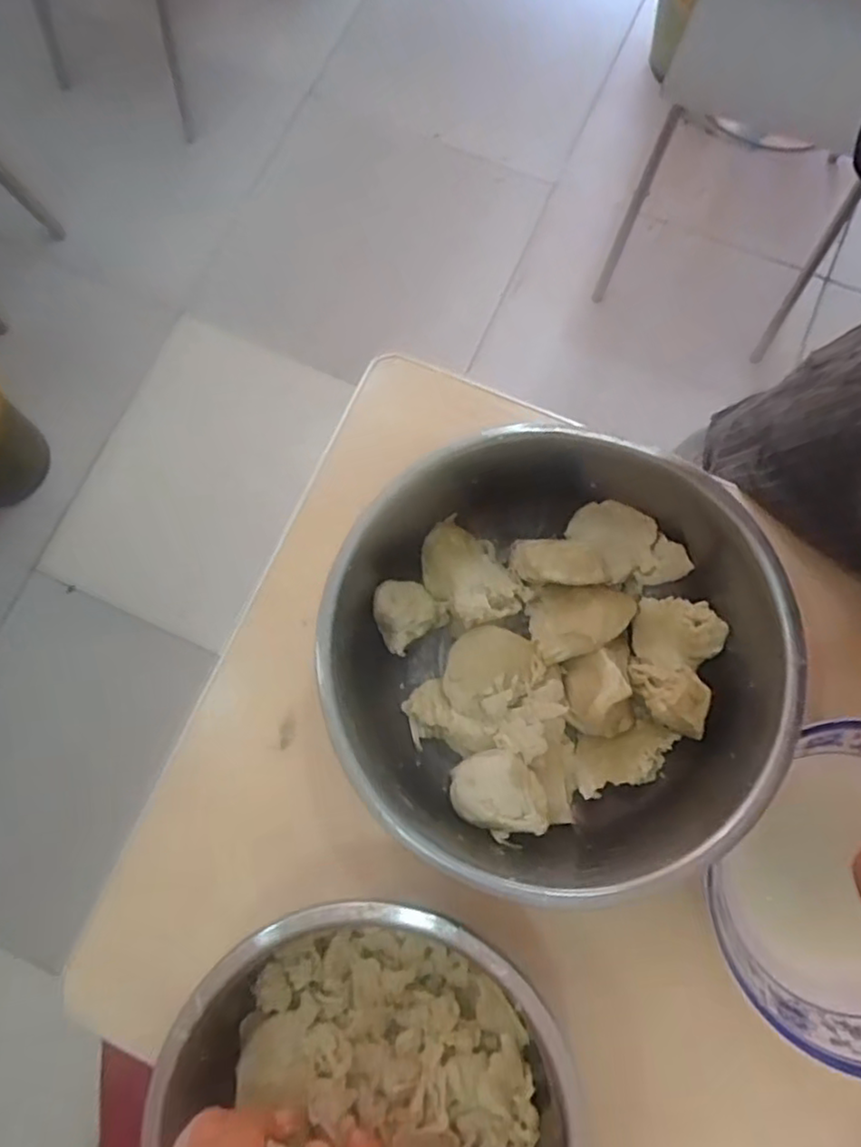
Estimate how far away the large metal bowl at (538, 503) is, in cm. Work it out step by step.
Edges: (316, 664), (805, 664)
True span ≈ 32.2 cm
Apparent span = 805 - 316 = 489 px
Focal length ≈ 670 px
Distance from the camera = focal length · true span / apparent span = 670 · 32.2 / 489 = 44.1 cm
